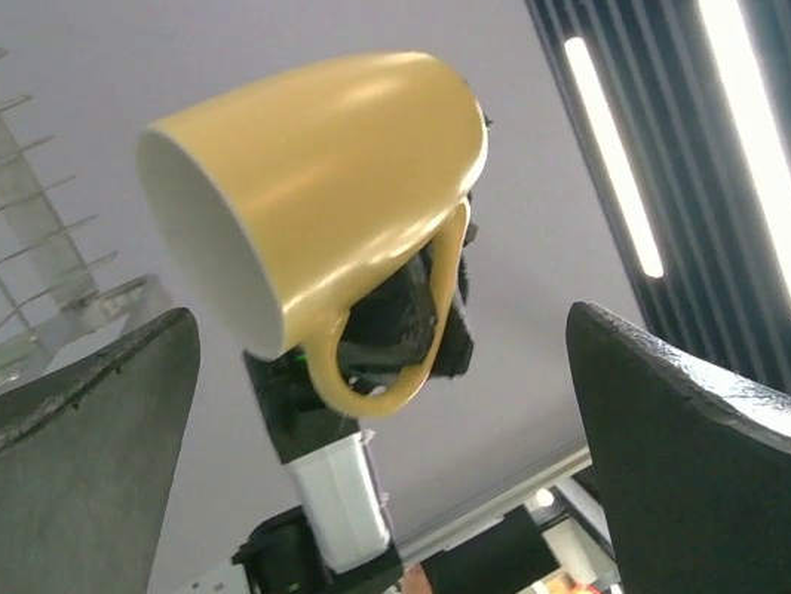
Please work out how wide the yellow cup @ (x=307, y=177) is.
about 99 mm

